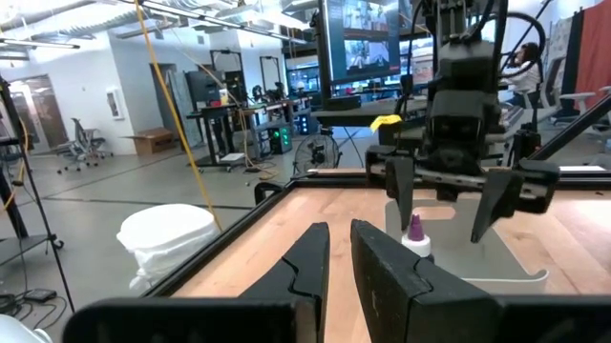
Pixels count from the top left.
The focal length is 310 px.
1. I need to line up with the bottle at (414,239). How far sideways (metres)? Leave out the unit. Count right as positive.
0.095
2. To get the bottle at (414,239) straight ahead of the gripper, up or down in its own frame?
down
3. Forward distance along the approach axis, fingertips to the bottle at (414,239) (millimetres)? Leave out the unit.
169
